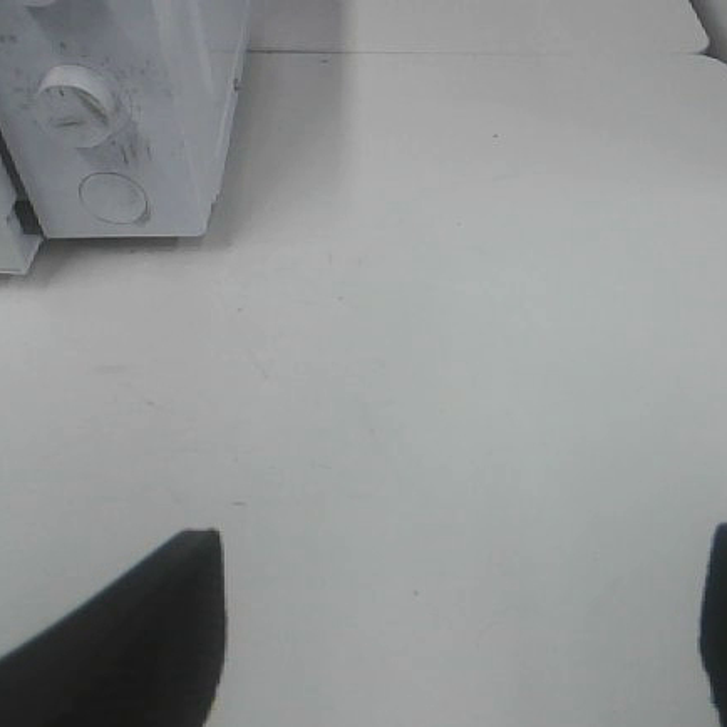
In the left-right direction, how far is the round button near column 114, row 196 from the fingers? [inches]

7.5 in to the left

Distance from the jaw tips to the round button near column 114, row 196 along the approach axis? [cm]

~38.1 cm

